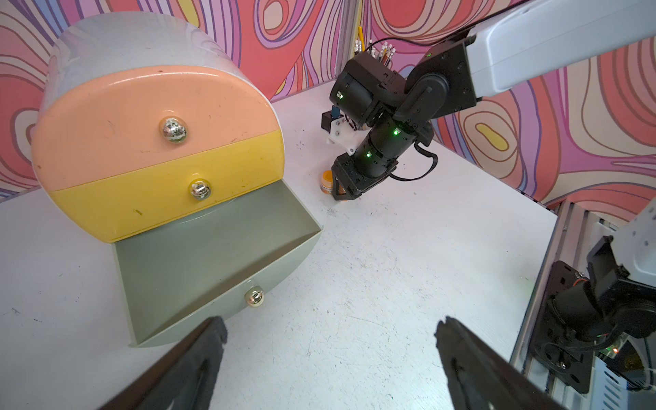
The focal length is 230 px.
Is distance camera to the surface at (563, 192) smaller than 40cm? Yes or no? No.
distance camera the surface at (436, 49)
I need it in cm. The surface at (436, 49) sits about 25.7cm away.
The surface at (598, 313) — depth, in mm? Maybe 302mm.
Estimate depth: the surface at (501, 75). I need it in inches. Depth: 8.8in.
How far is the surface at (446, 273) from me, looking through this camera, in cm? That's 39.1cm.
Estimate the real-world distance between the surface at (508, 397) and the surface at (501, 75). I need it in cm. Looks like 25.9cm.
